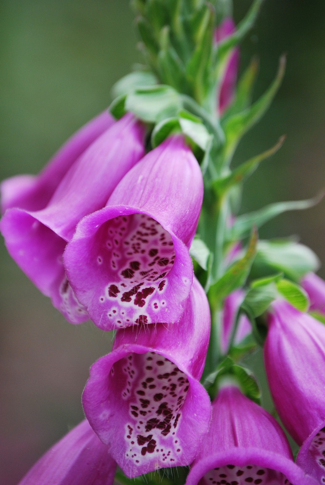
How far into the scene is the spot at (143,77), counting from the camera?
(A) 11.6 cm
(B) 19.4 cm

B

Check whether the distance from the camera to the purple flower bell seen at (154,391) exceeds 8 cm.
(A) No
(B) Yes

B

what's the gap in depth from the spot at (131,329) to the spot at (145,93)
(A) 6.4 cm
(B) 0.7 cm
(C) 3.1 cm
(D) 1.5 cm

C

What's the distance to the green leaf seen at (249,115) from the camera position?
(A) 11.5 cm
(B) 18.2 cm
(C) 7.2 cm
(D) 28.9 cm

B

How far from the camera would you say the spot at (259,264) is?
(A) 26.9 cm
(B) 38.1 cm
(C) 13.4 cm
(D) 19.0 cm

D

